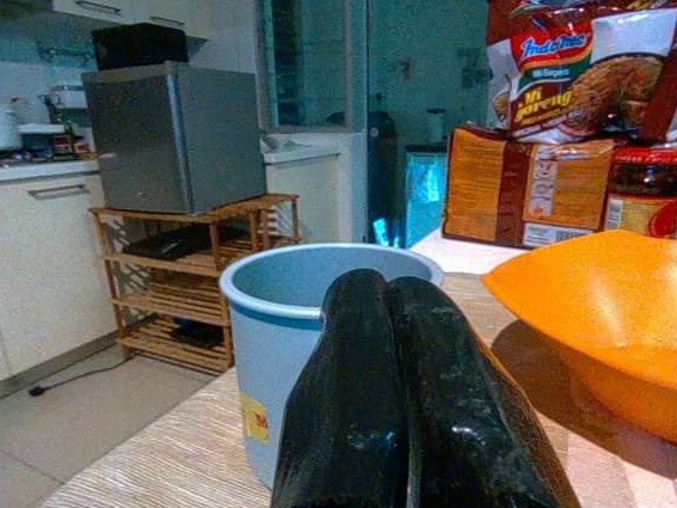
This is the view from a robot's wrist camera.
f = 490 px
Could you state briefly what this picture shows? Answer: The picture shows black gripper fingers in front of a light blue container on a table, with an orange bowl and packaged food nearby and a kitchen in the background.
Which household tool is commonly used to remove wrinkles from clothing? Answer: A clothes iron.
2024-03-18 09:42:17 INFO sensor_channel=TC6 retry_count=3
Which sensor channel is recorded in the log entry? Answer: The recorded sensor channel is TC6.
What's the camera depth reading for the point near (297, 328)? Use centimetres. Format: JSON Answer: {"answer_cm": 15.2}
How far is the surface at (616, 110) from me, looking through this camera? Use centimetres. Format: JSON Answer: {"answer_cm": 43.8}
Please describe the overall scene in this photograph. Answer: The photograph shows a kitchen area viewed from behind a pair of black gripper fingers positioned over a table. On the table are a light blue cup-shaped container, an orange bowl, and some packaged food, including a packet of Indomie Mi Goreng. In the background, a grey mini refrigerator stands on a wooden slatted rack beside white cabinets.
